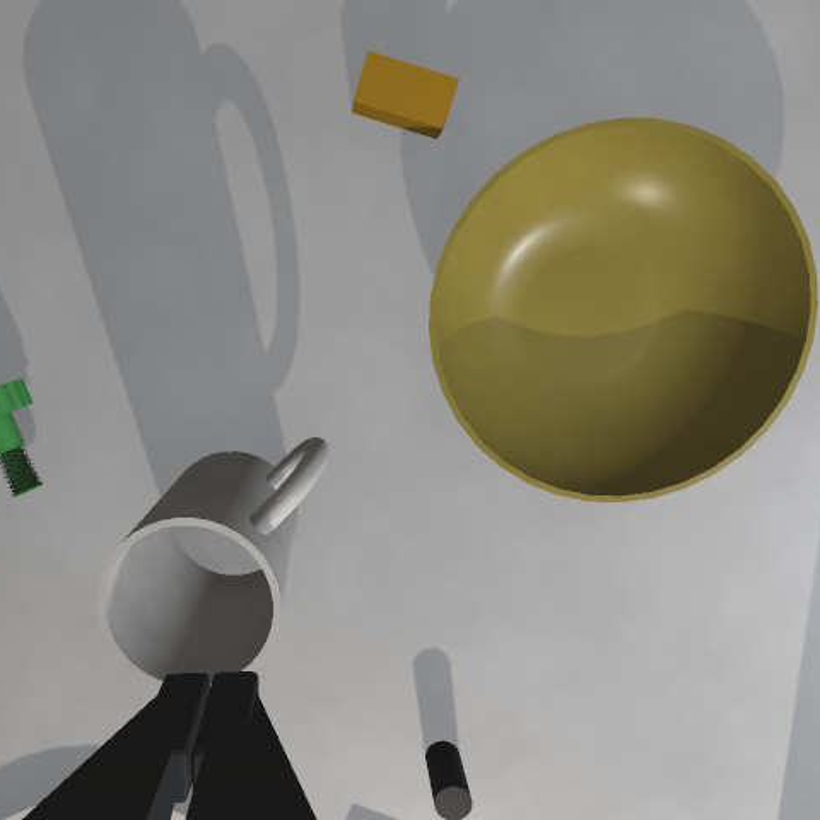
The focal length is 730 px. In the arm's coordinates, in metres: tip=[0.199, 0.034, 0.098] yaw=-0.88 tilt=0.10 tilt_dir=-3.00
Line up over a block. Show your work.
Block: pixel (404, 94)
Where the gripper would land: (272, 505)
Gap right in the picture: about 0.058 m
Gap up in the picture: about 0.166 m
Picture right, in the arm's axes = (cos(yaw), sin(yaw)) = (cos(-0.88), sin(-0.88)) = (0.637, -0.771)
Picture up, in the arm's axes = (-sin(yaw), cos(yaw)) = (0.771, 0.637)
Move = gap right * picture right + gap up * picture up = 0.058 * (0.637, -0.771) + 0.166 * (0.771, 0.637) = (0.165, 0.061) m
Target = tip + move = (0.199, 0.034) + (0.165, 0.061) = (0.364, 0.095) m
Length of the move = sqrt(0.165^2 + 0.061^2) = 0.176 m
Lined up already (within 0.02 m)? 0.176 >= 0.02, so no
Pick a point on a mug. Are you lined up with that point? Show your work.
Mug: pixel (205, 573)
Where the gripper would land: (272, 505)
Gap right in the picture: about -0.045 m
Gap up in the picture: about -0.062 m
Picture right, in the arm's axes = (cos(yaw), sin(yaw)) = (cos(-0.88), sin(-0.88)) = (0.637, -0.771)
Picture up, in the arm's axes = (-sin(yaw), cos(yaw)) = (0.771, 0.637)
Move = gap right * picture right + gap up * picture up = -0.045 * (0.637, -0.771) + (-0.062) * (0.771, 0.637) = (-0.076, -0.005) m
Target = tip + move = (0.199, 0.034) + (-0.076, -0.005) = (0.123, 0.029) m
Length of the move = sqrt((-0.076)^2 + (-0.005)^2) = 0.076 m
Lined up (within 0.02 m)? 0.076 >= 0.02, so no
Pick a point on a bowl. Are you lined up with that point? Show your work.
Bowl: pixel (622, 310)
Where the gripper would land: (272, 505)
Gap right in the picture: about 0.165 m
Gap up in the picture: about 0.067 m
Picture right, in the arm's axes = (cos(yaw), sin(yaw)) = (cos(-0.88), sin(-0.88)) = (0.637, -0.771)
Picture up, in the arm's axes = (-sin(yaw), cos(yaw)) = (0.771, 0.637)
Move = gap right * picture right + gap up * picture up = 0.165 * (0.637, -0.771) + 0.067 * (0.771, 0.637) = (0.157, -0.085) m
Target = tip + move = (0.199, 0.034) + (0.157, -0.085) = (0.356, -0.051) m
Length of the move = sqrt(0.157^2 + (-0.085)^2) = 0.179 m
Lined up (within 0.02 m)? 0.179 >= 0.02, so no
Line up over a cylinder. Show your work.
Cylinder: pixel (448, 781)
Where the gripper would land: (272, 505)
Gap right in the picture: about 0.077 m
Gap up in the picture: about -0.162 m
Picture right, in the arm's axes = (cos(yaw), sin(yaw)) = (cos(-0.88), sin(-0.88)) = (0.637, -0.771)
Picture up, in the arm's axes = (-sin(yaw), cos(yaw)) = (0.771, 0.637)
Move = gap right * picture right + gap up * picture up = 0.077 * (0.637, -0.771) + (-0.162) * (0.771, 0.637) = (-0.076, -0.163) m
Target = tip + move = (0.199, 0.034) + (-0.076, -0.163) = (0.123, -0.129) m
Length of the move = sqrt((-0.076)^2 + (-0.163)^2) = 0.180 m
Lined up already (within 0.02 m)? 0.180 >= 0.02, so no
